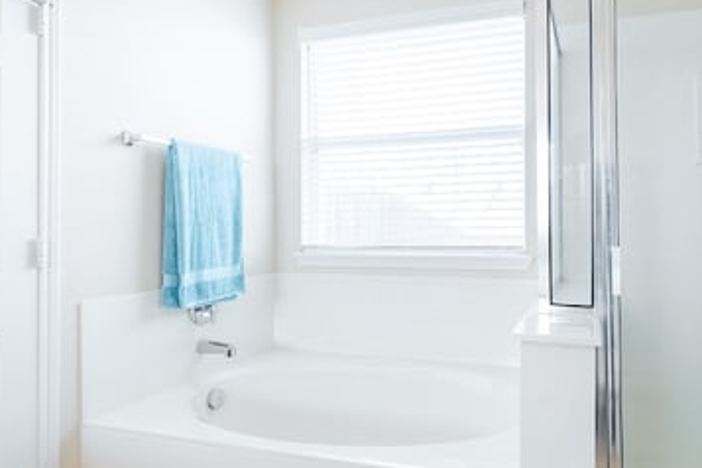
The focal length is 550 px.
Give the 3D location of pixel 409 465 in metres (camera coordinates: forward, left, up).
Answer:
(1.52, -0.17, -0.64)

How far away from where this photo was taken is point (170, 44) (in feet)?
7.90

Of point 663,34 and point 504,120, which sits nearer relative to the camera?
point 663,34

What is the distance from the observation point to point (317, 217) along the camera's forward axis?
118 inches

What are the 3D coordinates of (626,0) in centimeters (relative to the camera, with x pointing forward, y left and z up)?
(142, -78, 66)

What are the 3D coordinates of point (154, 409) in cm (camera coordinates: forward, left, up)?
(214, 69, -63)

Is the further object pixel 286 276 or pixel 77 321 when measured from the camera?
pixel 286 276

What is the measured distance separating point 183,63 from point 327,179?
89cm

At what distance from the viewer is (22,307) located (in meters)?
1.91

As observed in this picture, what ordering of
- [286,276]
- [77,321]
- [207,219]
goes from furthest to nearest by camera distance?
[286,276], [207,219], [77,321]

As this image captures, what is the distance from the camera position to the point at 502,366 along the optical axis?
2483 mm

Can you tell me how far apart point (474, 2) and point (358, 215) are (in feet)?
3.93

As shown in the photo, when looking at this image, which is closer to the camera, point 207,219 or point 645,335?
point 645,335

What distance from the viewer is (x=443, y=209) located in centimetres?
266

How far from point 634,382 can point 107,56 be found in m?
2.09

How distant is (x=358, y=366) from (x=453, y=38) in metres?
1.67

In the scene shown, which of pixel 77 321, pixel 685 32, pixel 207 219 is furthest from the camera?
pixel 207 219

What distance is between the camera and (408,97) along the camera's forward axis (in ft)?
9.00

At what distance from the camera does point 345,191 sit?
2.92 m

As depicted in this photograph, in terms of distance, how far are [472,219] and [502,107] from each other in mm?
557

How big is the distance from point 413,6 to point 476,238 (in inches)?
47.3

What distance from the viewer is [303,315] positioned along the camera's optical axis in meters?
2.99

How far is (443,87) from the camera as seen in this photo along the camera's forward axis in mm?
2657
